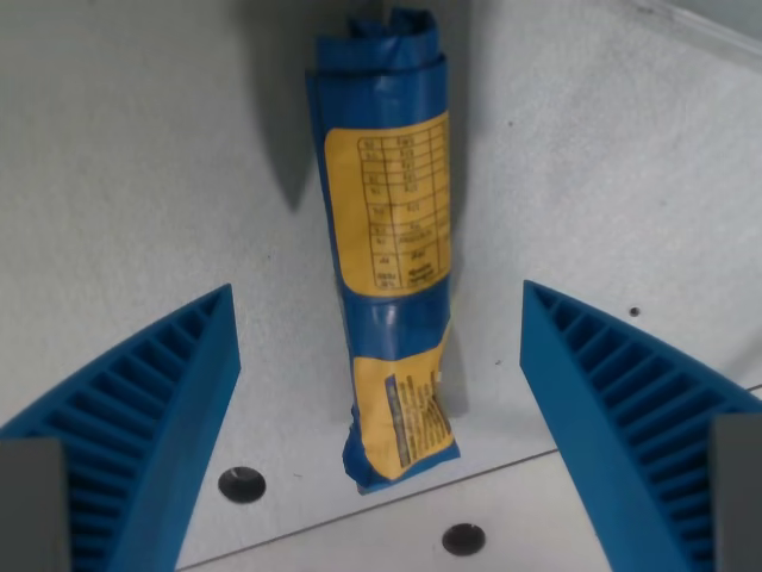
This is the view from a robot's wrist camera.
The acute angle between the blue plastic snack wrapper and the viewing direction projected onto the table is 1 deg.
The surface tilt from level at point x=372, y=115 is 20 deg.
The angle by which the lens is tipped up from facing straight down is 27 deg.
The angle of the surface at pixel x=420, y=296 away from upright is 63 deg.
